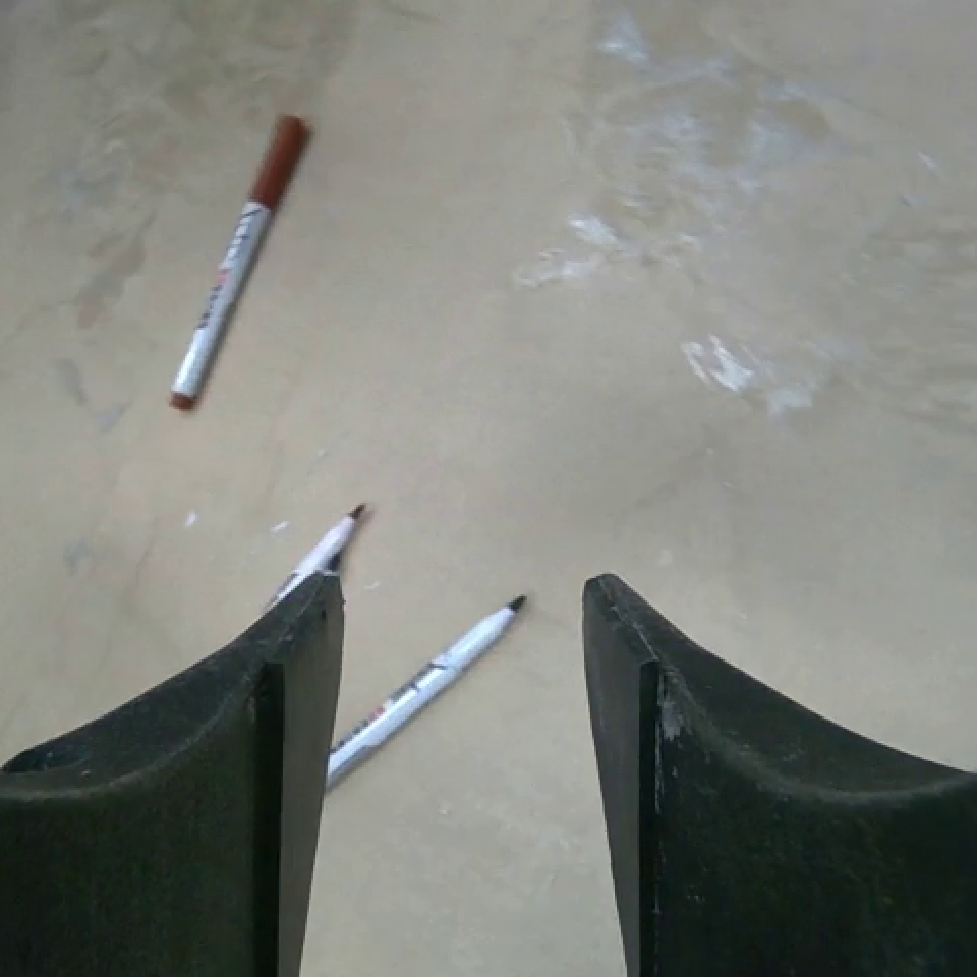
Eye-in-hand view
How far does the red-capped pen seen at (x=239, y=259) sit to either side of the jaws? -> My estimate is 10.3 cm left.
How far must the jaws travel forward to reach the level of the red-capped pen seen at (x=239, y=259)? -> 25.5 cm ahead.
